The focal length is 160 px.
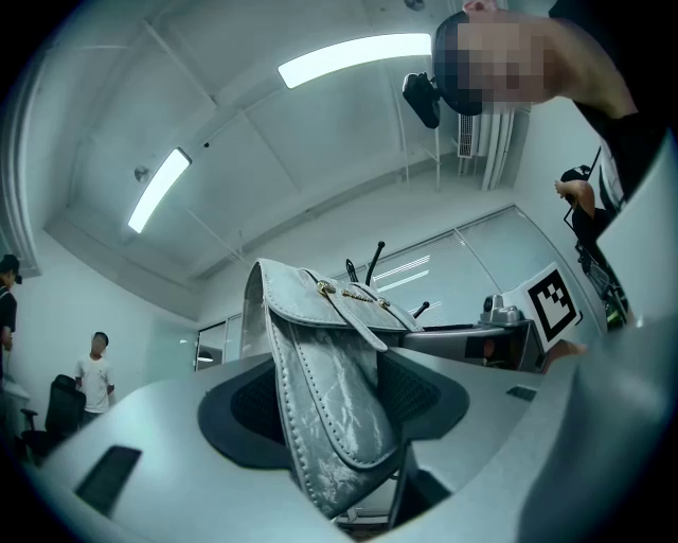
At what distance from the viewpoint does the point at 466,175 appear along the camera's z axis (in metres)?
1.84

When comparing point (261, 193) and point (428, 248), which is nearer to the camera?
point (428, 248)

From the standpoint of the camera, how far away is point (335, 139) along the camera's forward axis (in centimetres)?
152.5

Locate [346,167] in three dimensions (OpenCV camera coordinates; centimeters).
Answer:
(12.0, -134.5, 183.9)

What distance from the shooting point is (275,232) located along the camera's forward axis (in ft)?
8.13

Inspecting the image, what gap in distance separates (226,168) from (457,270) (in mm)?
2725

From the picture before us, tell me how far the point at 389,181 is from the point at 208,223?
276.0 cm

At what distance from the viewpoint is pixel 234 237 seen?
219.1 cm

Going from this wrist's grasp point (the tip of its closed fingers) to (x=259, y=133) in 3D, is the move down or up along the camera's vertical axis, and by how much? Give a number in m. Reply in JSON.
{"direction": "up", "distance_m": 1.511}

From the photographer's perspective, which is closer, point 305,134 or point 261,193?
point 305,134

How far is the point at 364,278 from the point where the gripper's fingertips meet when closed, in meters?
1.58

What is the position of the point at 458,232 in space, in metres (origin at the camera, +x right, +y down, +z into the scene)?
(1.329, -0.429, 1.495)

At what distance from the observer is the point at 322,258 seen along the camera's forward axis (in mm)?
2044

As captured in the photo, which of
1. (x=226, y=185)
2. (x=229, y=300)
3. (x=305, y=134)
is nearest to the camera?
(x=305, y=134)

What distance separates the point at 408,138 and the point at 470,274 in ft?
5.90

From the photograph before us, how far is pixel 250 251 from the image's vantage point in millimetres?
2648

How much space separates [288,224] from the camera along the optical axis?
241.7 centimetres

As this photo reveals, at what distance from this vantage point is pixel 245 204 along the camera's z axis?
1897mm

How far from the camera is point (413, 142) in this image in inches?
64.68

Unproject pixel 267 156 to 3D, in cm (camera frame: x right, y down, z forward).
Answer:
(-79.4, -130.8, 149.9)

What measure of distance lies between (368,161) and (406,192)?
697mm

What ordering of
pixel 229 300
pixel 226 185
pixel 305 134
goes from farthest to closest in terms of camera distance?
pixel 229 300 > pixel 226 185 > pixel 305 134

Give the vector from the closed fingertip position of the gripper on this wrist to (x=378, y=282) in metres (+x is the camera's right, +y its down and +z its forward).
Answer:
(0.409, 0.058, 1.477)

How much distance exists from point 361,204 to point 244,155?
65.07 inches

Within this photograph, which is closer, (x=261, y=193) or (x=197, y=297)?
(x=261, y=193)

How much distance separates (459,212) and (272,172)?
7.670 ft

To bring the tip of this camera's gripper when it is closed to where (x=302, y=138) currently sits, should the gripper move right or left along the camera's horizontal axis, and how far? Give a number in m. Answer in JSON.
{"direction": "left", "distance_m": 0.394}
